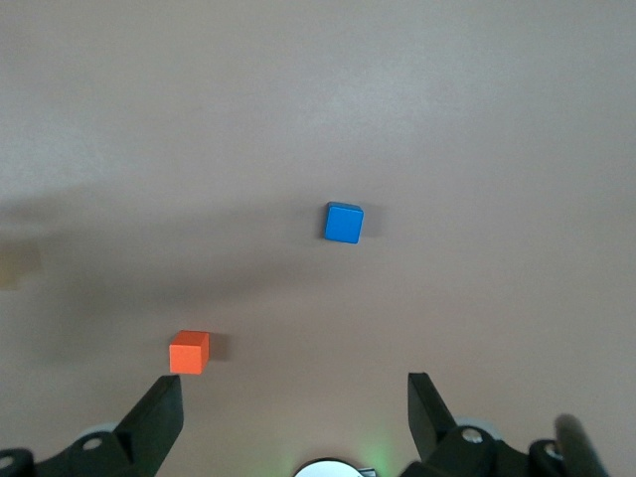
Moving the center of a region of interest from the orange-red cube seen at [191, 345] over to the blue block seen at [343, 228], is the horizontal move to the right or left?
Right
If the orange-red cube seen at [191, 345] and the blue block seen at [343, 228] were packed into a tray keeping their left-to-right order from the photo, which end would the orange-red cube seen at [191, 345] go in, left or right?
Left
Scanning the photo from top to bottom, do you reach the orange-red cube seen at [191, 345] after the blue block seen at [343, 228]?
Yes
